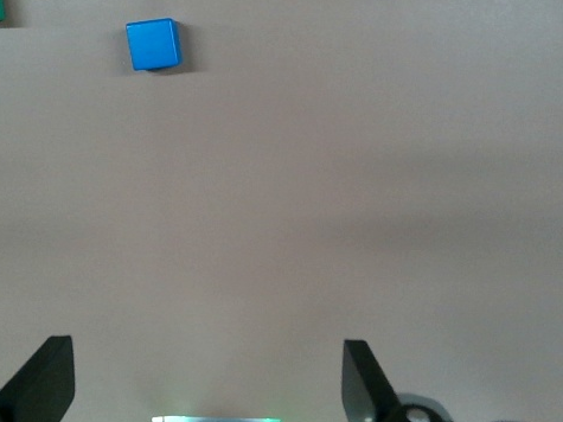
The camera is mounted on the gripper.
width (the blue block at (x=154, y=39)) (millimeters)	53
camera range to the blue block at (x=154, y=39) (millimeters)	490
